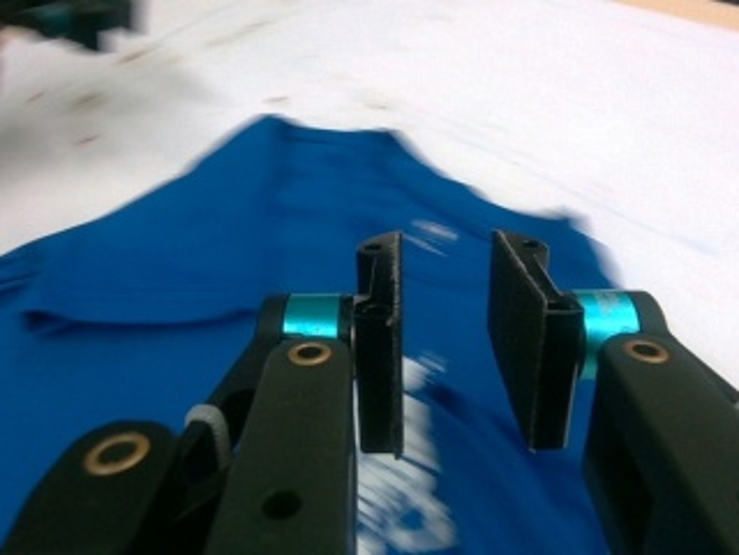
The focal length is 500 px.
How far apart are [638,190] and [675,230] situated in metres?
0.031

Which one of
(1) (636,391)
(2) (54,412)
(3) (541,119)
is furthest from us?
(3) (541,119)

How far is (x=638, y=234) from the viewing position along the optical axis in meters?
0.238

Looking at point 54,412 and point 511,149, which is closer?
point 54,412

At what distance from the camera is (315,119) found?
0.339m

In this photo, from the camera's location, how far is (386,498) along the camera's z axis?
180mm

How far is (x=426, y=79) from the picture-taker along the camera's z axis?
0.350 m

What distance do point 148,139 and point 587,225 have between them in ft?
0.953

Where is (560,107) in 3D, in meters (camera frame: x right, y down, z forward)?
(0.120, -0.107, 0.308)

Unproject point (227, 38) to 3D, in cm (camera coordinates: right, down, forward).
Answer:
(-12.0, -20.4, 43.4)

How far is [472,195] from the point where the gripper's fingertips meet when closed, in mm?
166

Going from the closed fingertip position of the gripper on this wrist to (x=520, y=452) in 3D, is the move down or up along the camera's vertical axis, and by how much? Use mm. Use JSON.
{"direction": "down", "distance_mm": 58}

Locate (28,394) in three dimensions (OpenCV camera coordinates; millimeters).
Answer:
(-153, 53, 233)

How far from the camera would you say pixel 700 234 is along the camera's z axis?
23.3 centimetres

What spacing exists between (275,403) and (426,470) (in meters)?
0.134

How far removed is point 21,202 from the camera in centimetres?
32.9

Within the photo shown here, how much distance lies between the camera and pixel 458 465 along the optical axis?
182 mm

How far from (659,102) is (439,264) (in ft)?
0.607

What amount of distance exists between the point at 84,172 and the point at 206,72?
0.125 meters

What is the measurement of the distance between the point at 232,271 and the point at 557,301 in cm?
20.7

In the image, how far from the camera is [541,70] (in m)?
0.336

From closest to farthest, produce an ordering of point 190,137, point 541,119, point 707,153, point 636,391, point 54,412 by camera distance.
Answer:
point 636,391, point 54,412, point 707,153, point 541,119, point 190,137

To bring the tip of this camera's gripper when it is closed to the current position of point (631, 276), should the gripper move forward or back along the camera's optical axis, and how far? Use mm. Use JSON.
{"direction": "forward", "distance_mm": 113}

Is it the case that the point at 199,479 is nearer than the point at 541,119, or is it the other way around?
the point at 199,479

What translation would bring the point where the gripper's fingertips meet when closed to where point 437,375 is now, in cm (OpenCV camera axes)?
(1.3, 3.4, 9.4)

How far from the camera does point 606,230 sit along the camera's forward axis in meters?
0.243

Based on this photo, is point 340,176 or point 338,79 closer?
point 340,176
